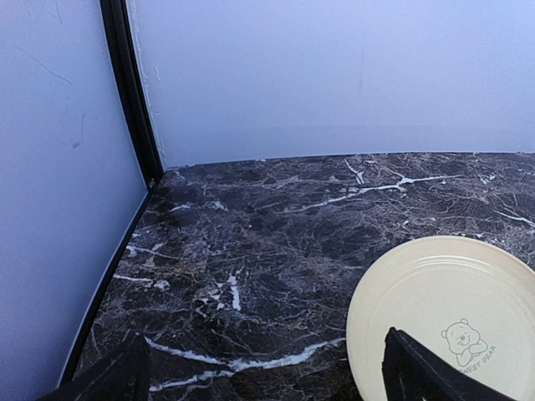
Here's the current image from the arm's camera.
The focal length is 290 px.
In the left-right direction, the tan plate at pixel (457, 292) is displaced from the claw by 17 centimeters right.
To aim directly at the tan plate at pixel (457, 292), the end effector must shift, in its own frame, down.
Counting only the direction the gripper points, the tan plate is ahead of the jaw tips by 9 centimeters.
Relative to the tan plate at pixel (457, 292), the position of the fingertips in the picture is lower.
